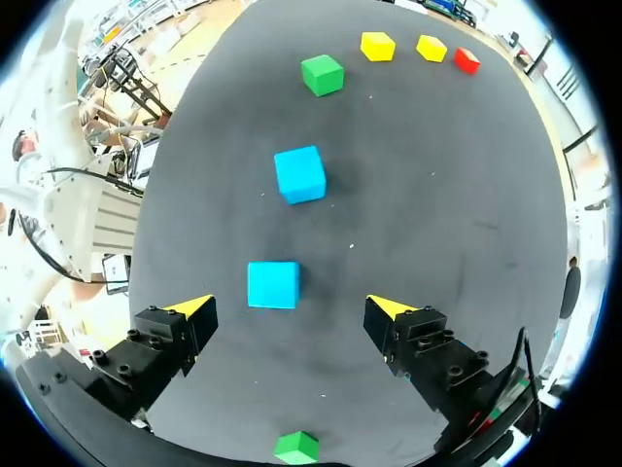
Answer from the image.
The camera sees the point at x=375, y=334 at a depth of 8.6 cm.
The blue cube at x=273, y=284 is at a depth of 12.2 cm.
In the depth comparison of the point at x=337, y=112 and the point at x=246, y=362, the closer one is the point at x=246, y=362.
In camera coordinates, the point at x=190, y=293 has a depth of 16.0 cm.
